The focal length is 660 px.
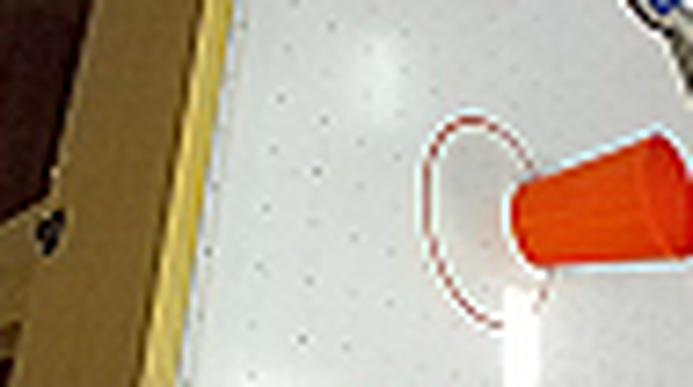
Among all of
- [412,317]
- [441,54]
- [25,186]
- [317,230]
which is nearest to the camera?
[317,230]

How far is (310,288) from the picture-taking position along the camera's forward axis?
0.290 m

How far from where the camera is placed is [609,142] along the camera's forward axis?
51.7 cm

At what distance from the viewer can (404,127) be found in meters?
0.359

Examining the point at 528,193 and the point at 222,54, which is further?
the point at 528,193

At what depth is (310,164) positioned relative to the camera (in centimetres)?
30.7

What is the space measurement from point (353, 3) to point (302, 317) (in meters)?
0.168

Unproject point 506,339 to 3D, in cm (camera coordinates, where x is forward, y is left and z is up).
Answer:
(37.8, -9.2, -8.4)

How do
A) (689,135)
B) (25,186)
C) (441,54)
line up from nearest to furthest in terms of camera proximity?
(441,54)
(689,135)
(25,186)

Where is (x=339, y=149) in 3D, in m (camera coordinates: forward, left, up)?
(0.322, 0.004, 0.021)

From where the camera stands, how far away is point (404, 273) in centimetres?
33.3

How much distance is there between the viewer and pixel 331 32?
0.336 m

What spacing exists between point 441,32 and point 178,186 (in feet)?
0.719

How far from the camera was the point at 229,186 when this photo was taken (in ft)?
0.901

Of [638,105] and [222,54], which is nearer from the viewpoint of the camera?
[222,54]

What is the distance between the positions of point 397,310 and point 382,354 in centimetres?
2.4

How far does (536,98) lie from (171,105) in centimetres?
27.9

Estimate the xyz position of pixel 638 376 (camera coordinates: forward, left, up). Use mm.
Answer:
(471, -208, -131)

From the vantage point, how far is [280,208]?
0.290m

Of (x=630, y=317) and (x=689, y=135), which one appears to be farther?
(x=689, y=135)

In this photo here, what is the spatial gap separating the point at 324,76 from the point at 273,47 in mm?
31

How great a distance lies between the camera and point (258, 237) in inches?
10.95
